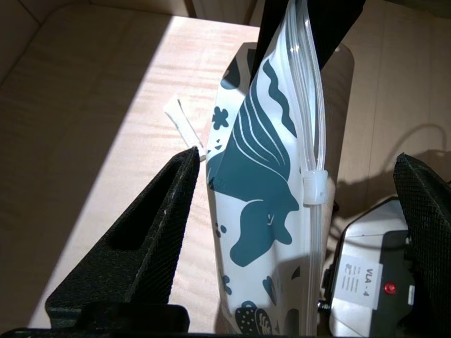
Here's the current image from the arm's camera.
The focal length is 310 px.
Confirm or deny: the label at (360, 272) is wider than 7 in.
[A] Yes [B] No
[B] No
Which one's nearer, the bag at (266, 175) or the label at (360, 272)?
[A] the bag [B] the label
[A] the bag
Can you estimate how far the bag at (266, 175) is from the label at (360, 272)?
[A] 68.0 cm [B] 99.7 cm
[A] 68.0 cm
